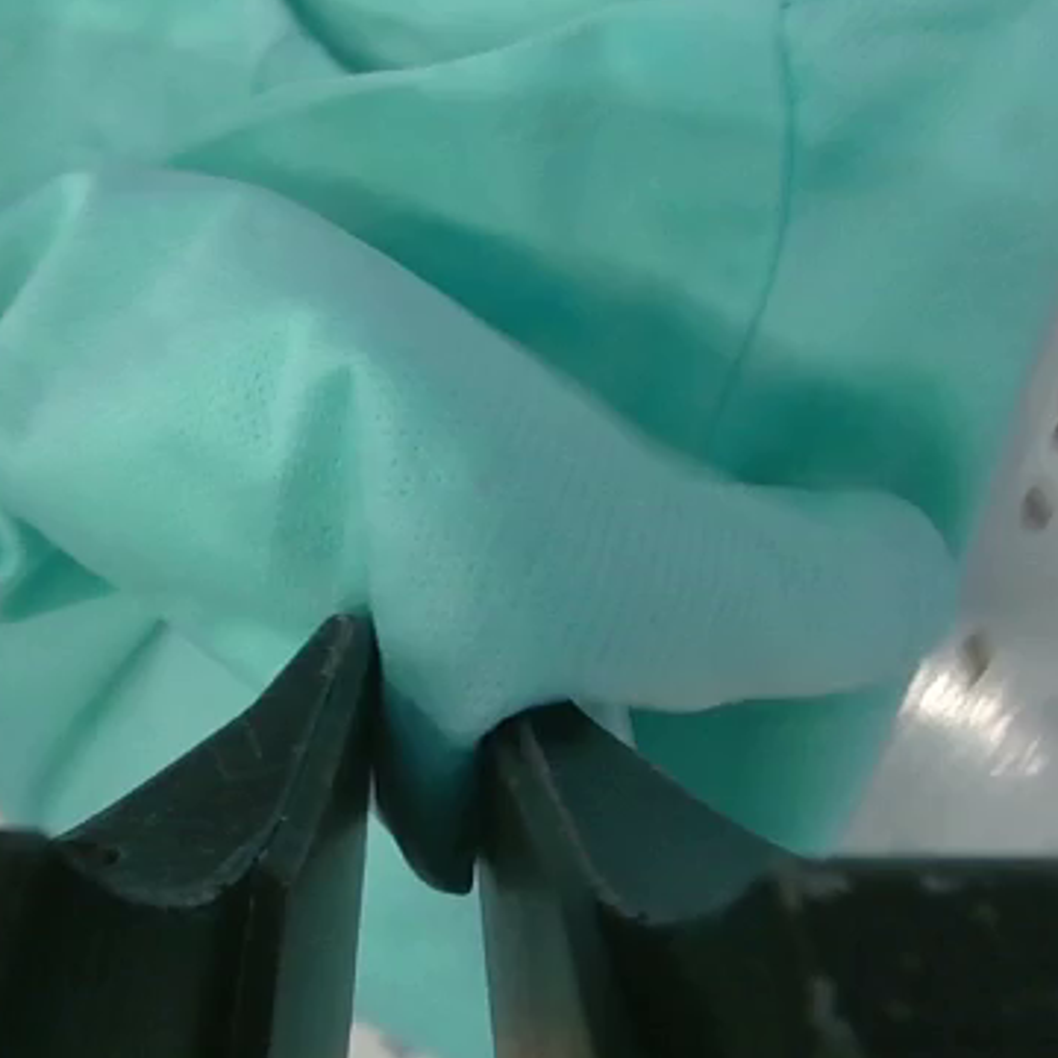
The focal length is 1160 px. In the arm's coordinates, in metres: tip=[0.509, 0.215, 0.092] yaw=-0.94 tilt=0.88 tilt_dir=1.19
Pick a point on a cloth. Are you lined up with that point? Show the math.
Cloth: pixel (536, 263)
Where the gripper would land if lowered straight down: (640, 541)
Error right in the picture ≈ -0.015 m
Error up in the picture ≈ 0.049 m
Picture right, in the arm's axes = (cos(yaw), sin(yaw)) = (cos(-0.94), sin(-0.94)) = (0.590, -0.808)
Picture up, in the arm's axes = (-sin(yaw), cos(yaw)) = (0.808, 0.590)
Move = error right × picture right + error up × picture up = -0.015 × (0.590, -0.808) + 0.049 × (0.808, 0.590) = (0.031, 0.041) m
New position = tip + move = (0.509, 0.215) + (0.031, 0.041) = (0.540, 0.256) m
Length of the move = √(0.031² + 0.041²) = 0.051 m
Lined up (within 0.02 m)? 0.051 ≥ 0.02, so no
